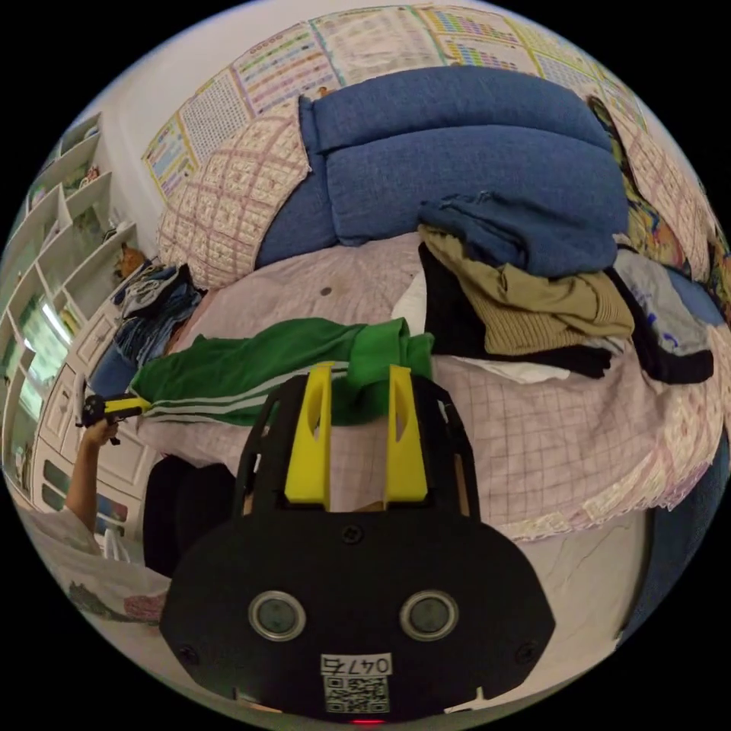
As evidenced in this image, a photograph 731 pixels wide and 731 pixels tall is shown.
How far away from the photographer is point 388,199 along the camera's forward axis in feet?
1.891

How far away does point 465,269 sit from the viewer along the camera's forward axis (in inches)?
10.16

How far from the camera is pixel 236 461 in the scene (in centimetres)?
33.8

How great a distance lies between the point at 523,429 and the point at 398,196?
2.427 ft

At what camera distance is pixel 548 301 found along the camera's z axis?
197mm

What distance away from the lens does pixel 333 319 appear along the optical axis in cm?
50.0

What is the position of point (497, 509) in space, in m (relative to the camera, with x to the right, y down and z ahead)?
(0.160, 0.171, 0.201)

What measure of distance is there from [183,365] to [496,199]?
1071mm

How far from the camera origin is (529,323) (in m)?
0.222

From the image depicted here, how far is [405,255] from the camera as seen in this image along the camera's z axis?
23.63 inches

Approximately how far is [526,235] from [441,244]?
0.205m

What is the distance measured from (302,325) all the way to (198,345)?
47.8cm

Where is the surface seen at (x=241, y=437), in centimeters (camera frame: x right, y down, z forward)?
(-24.6, 12.8, 35.7)

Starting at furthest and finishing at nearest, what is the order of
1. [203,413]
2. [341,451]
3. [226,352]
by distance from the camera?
[226,352] > [203,413] > [341,451]

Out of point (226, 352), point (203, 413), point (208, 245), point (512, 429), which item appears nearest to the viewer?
point (512, 429)

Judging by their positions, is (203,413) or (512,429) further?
(203,413)

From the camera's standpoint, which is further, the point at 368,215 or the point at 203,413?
the point at 368,215

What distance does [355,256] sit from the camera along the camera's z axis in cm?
69.2

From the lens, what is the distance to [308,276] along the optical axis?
27.57 inches

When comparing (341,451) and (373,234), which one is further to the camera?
(373,234)

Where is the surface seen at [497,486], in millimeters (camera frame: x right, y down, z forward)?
(162, 144, 215)

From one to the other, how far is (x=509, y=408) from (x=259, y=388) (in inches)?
17.48

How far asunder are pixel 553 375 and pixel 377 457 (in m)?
0.290
